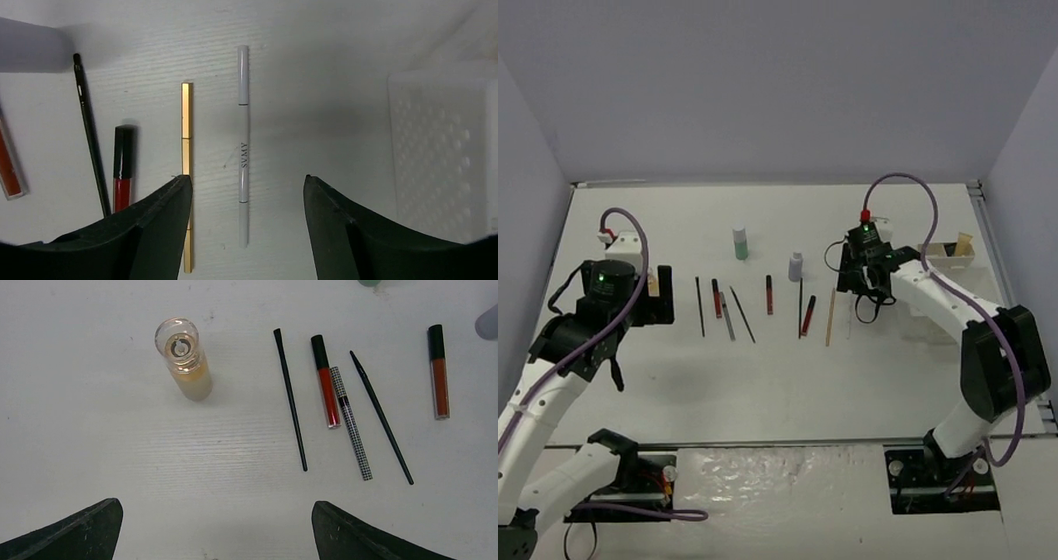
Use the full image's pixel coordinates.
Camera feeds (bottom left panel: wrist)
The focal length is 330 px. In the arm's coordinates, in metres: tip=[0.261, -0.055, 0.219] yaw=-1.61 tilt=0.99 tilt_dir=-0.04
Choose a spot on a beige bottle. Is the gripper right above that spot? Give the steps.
Beige bottle: pixel (183, 357)
Where the gripper would land: (226, 504)
Error right in the picture ≈ -0.032 m
Error up in the picture ≈ 0.117 m
Picture right, in the arm's axes = (cos(yaw), sin(yaw)) = (cos(-1.61), sin(-1.61)) = (-0.039, -0.999)
Picture up, in the arm's axes = (-sin(yaw), cos(yaw)) = (0.999, -0.039)
Move = error right × picture right + error up × picture up = -0.032 × (-0.039, -0.999) + 0.117 × (0.999, -0.039) = (0.118, 0.027) m
Goal = tip + move = (0.261, -0.055) + (0.118, 0.027) = (0.379, -0.028) m
Length of the move = √(0.118² + 0.027²) = 0.121 m
Lined up (within 0.02 m)? 0.121 ≥ 0.02, so no
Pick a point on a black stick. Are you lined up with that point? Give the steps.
Black stick: pixel (290, 401)
Where the gripper would land: (226, 504)
Error right in the picture ≈ 0.071 m
Error up in the picture ≈ 0.113 m
Picture right, in the arm's axes = (cos(yaw), sin(yaw)) = (cos(-1.61), sin(-1.61)) = (-0.039, -0.999)
Picture up, in the arm's axes = (-sin(yaw), cos(yaw)) = (0.999, -0.039)
Move = error right × picture right + error up × picture up = 0.071 × (-0.039, -0.999) + 0.113 × (0.999, -0.039) = (0.110, -0.075) m
Goal = tip + move = (0.261, -0.055) + (0.110, -0.075) = (0.371, -0.130) m
Length of the move = √(0.110² + (-0.075)²) = 0.133 m
Lined up (within 0.02 m)? 0.133 ≥ 0.02, so no
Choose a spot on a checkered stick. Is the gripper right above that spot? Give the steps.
Checkered stick: pixel (351, 422)
Where the gripper would land: (226, 504)
Error right in the picture ≈ 0.137 m
Error up in the picture ≈ 0.088 m
Picture right, in the arm's axes = (cos(yaw), sin(yaw)) = (cos(-1.61), sin(-1.61)) = (-0.039, -0.999)
Picture up, in the arm's axes = (-sin(yaw), cos(yaw)) = (0.999, -0.039)
Move = error right × picture right + error up × picture up = 0.137 × (-0.039, -0.999) + 0.088 × (0.999, -0.039) = (0.083, -0.140) m
Goal = tip + move = (0.261, -0.055) + (0.083, -0.140) = (0.344, -0.195) m
Length of the move = √(0.083² + (-0.140)²) = 0.163 m
Lined up (within 0.02 m)? 0.163 ≥ 0.02, so no
